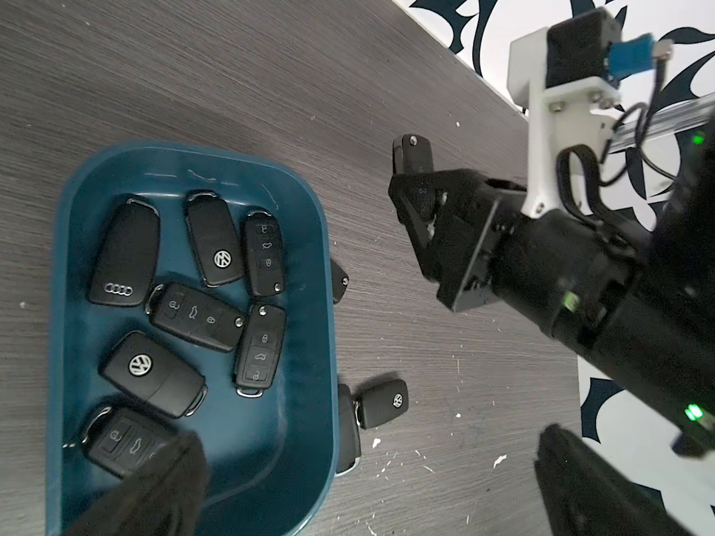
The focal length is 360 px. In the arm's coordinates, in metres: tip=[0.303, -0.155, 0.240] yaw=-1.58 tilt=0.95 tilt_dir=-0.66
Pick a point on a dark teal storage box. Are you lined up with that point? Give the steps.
Dark teal storage box: at (267, 438)
Going straight down, the gripper lands at: (175, 384)
Gap right in the image ≈ 0.078 m
Gap up in the image ≈ -0.046 m
Image right, in the arm's axes = (cos(yaw), sin(yaw)) = (cos(-1.58), sin(-1.58)) = (-0.009, -1.000)
Image up, in the arm's axes = (-sin(yaw), cos(yaw)) = (1.000, -0.009)
Move = gap right × image right + gap up × image up = 0.078 × (-0.009, -1.000) + (-0.046) × (1.000, -0.009) = (-0.047, -0.078) m
Goal = tip + move = (0.303, -0.155) + (-0.047, -0.078) = (0.256, -0.233) m
Distance to move = √((-0.047)² + (-0.078)²) = 0.091 m
Lined up (within 0.02 m)? 0.091 ≥ 0.02, so no
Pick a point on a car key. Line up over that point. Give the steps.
Car key: at (142, 366)
Going straight down, the gripper lands at: (175, 384)
Gap right in the image ≈ -0.021 m
Gap up in the image ≈ 0.012 m
Image right, in the arm's axes = (cos(yaw), sin(yaw)) = (cos(-1.58), sin(-1.58)) = (-0.009, -1.000)
Image up, in the arm's axes = (-sin(yaw), cos(yaw)) = (1.000, -0.009)
Move = gap right × image right + gap up × image up = -0.021 × (-0.009, -1.000) + 0.012 × (1.000, -0.009) = (0.012, 0.021) m
Goal = tip + move = (0.303, -0.155) + (0.012, 0.021) = (0.315, -0.134) m
Distance to move = √(0.012² + 0.021²) = 0.024 m
Lined up to begin with (within 0.02 m)? 0.024 ≥ 0.02, so no
